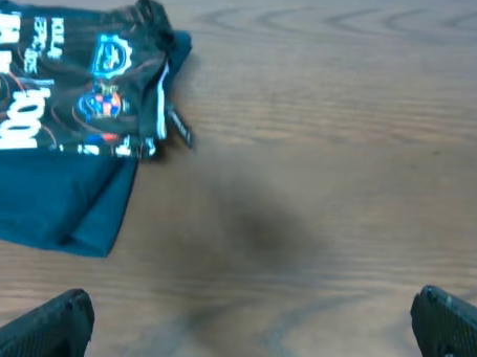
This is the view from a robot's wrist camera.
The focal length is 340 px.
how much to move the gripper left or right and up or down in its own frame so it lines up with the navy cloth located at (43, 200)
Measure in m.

left: 0.175 m and down: 0.062 m

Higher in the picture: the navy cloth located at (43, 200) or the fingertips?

the navy cloth located at (43, 200)

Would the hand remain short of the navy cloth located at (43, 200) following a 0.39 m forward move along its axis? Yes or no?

no

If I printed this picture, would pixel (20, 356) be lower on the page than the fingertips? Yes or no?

yes

